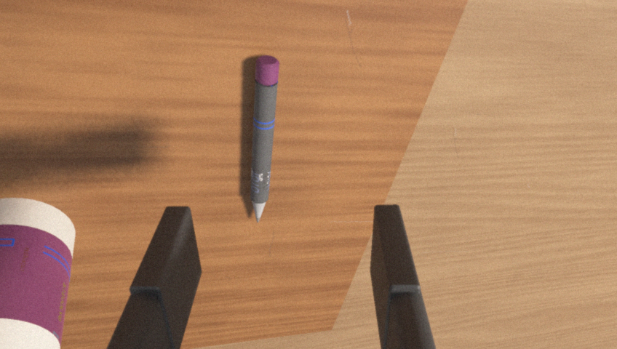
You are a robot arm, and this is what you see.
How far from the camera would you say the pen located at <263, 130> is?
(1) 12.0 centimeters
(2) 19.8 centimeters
2
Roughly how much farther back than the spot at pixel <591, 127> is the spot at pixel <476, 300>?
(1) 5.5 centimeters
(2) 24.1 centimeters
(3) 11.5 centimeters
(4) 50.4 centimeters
3
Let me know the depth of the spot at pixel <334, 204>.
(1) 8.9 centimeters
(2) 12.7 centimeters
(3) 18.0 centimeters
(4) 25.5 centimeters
4
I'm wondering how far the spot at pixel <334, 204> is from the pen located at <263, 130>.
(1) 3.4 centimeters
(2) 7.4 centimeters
2
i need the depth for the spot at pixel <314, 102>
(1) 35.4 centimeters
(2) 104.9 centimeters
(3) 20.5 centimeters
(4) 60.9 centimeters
3
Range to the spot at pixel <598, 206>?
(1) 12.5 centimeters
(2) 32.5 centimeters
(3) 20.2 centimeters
2
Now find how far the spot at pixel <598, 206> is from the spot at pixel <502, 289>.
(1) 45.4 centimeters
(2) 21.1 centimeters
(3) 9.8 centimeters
3
